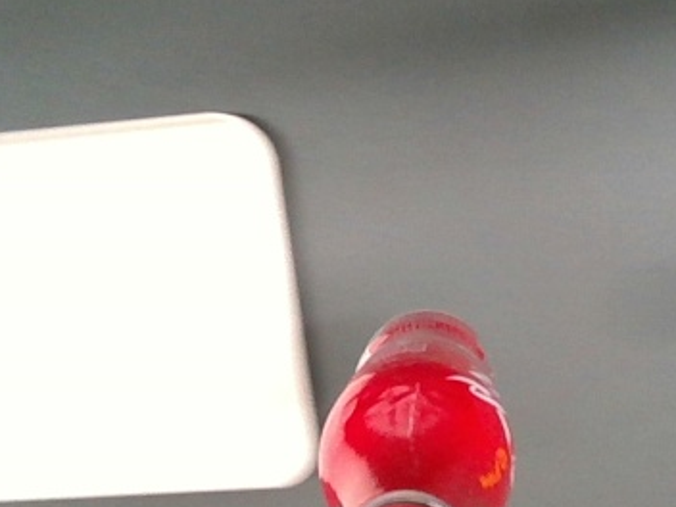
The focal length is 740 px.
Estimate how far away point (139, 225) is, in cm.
49.8
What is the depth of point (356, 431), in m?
0.169
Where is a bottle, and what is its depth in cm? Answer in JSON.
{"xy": [415, 438], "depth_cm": 16.3}
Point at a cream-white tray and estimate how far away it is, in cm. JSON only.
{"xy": [56, 310], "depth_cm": 51.5}
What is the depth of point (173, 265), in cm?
50.3
